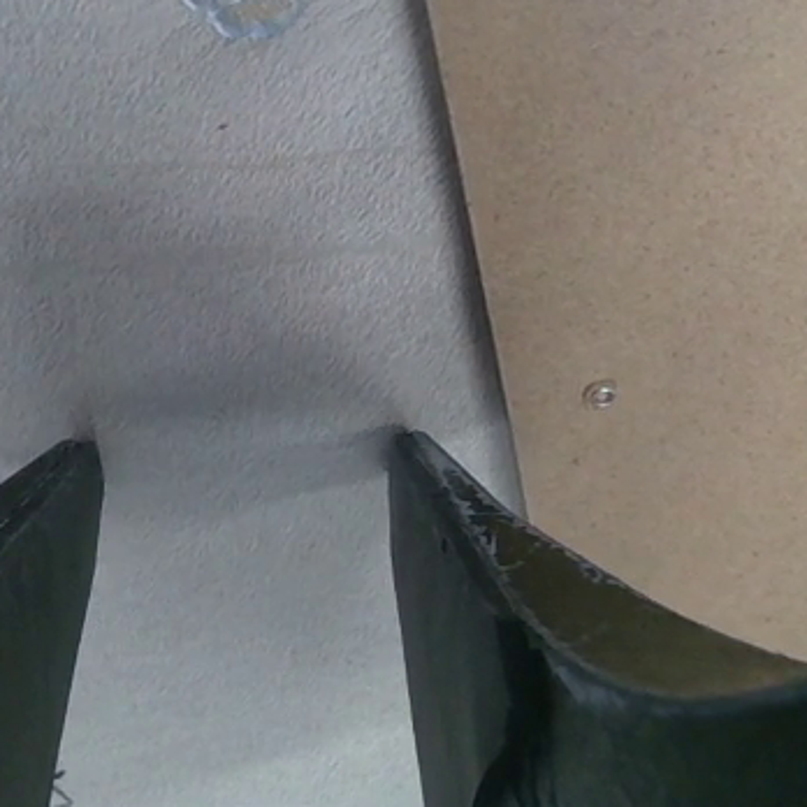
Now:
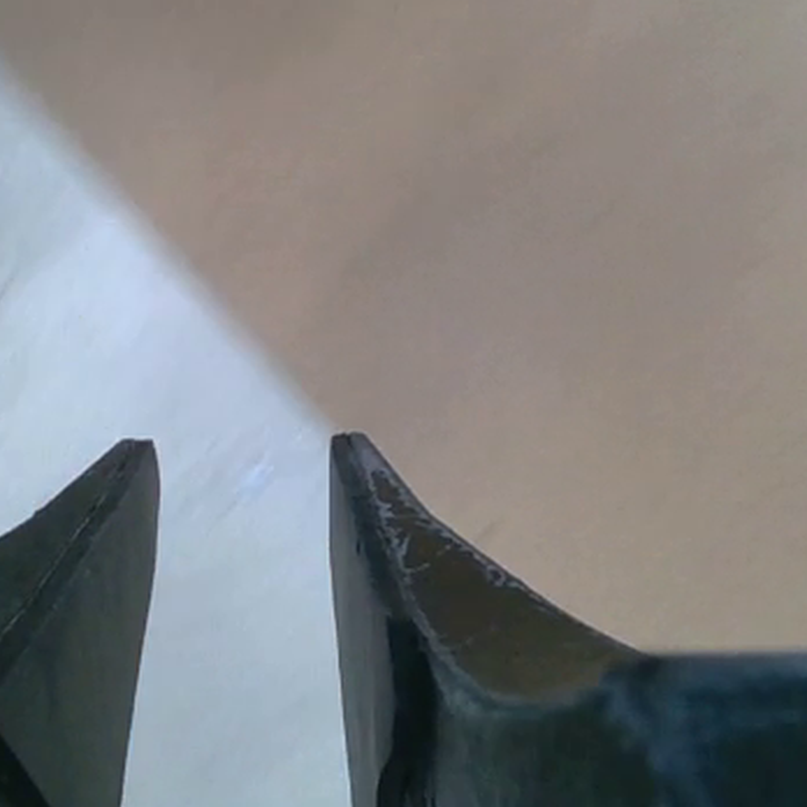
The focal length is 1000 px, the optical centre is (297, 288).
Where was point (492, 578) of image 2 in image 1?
on the gripper
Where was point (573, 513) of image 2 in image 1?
out of view
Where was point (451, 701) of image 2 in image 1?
on the gripper
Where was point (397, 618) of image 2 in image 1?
on the gripper
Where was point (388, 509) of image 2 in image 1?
on the gripper
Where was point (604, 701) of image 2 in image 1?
on the gripper
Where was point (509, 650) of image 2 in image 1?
on the gripper
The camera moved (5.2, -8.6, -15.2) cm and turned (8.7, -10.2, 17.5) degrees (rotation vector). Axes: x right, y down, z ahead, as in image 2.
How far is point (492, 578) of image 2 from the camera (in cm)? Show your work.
Same point in image 1: it moves with the camera, so can't triangulate
Estimated depth: about 9.3 cm
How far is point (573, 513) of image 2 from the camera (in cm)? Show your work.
Same point in image 1: out of view, so can't triangulate
Estimated depth: about 26.6 cm
